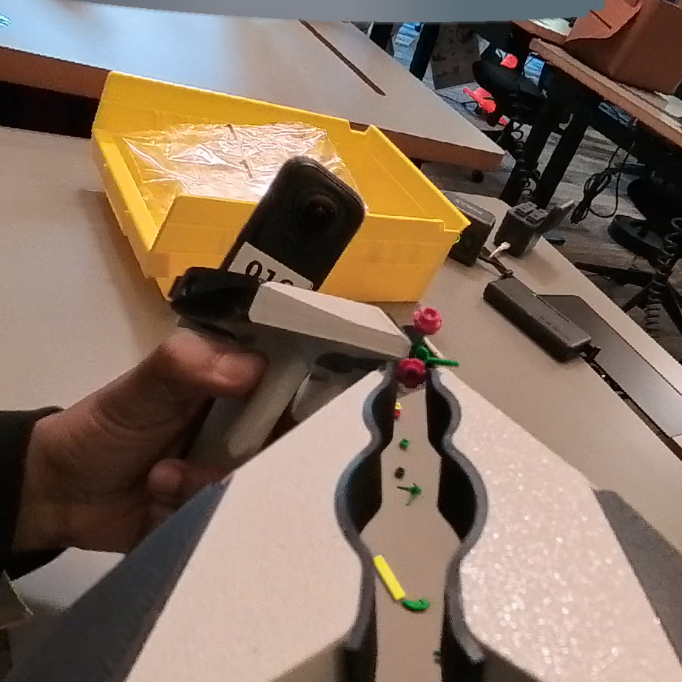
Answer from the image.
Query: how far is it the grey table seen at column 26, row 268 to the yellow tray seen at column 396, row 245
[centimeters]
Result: ~30.1 centimeters
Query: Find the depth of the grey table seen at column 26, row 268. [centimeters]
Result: ~50.5 centimeters
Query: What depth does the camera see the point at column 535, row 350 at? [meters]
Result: ~0.649 meters
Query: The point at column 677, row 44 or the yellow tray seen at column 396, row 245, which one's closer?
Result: The yellow tray seen at column 396, row 245
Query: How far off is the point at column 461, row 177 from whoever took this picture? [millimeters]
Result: ~3143 millimeters
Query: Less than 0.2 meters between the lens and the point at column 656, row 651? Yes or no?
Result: Yes
